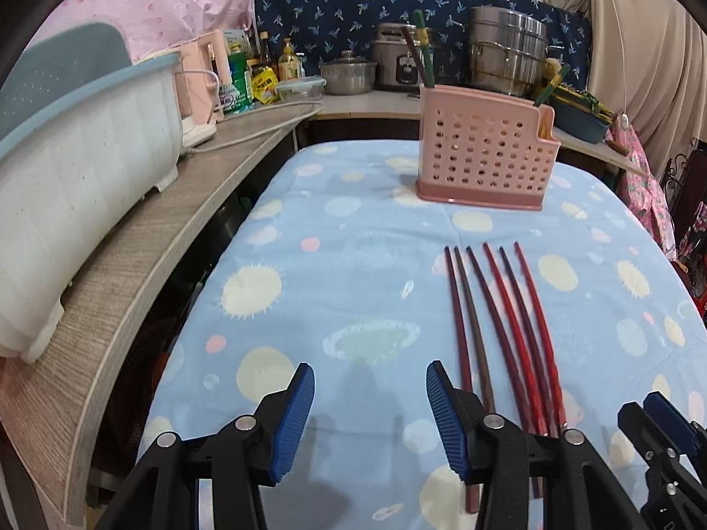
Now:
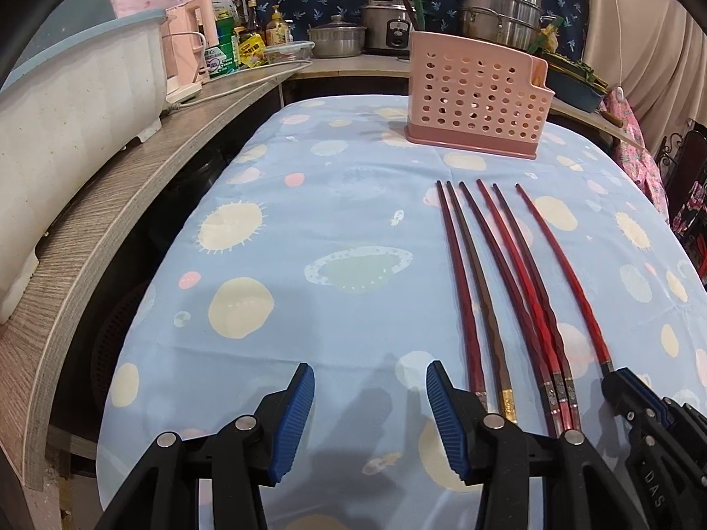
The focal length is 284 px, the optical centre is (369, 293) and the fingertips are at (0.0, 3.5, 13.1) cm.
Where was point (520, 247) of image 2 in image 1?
[520, 315]
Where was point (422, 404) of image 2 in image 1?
[424, 464]
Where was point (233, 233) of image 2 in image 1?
[255, 299]
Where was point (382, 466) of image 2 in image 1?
[389, 513]
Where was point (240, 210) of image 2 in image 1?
[260, 275]
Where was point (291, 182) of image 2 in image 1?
[307, 247]
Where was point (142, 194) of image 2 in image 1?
[166, 260]
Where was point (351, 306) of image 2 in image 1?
[364, 378]
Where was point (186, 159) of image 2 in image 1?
[206, 219]
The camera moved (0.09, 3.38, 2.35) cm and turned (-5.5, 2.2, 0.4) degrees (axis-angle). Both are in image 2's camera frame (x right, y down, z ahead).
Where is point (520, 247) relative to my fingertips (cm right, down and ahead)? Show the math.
In image 1: (520, 315)
Lens distortion: too large to triangulate
Estimated depth ≈ 20.7 cm
Right of the camera ≈ 12.4 cm
Down from the camera ≈ -3.7 cm
Offset = (right, down, depth) - fingertips = (12.4, -3.7, 20.7) - (0.0, 3.5, 13.1) = (12.4, -7.2, 7.6) cm
Would closing now pinch that exact spot? no
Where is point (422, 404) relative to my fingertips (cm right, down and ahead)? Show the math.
In image 1: (424, 464)
Lens distortion: too large to triangulate
Estimated depth ≈ 14.1 cm
Right of the camera ≈ 2.9 cm
Down from the camera ≈ 5.9 cm
Offset = (right, down, depth) - fingertips = (2.9, 5.9, 14.1) - (0.0, 3.5, 13.1) = (2.9, 2.4, 1.0) cm
Would closing now pinch that exact spot? no
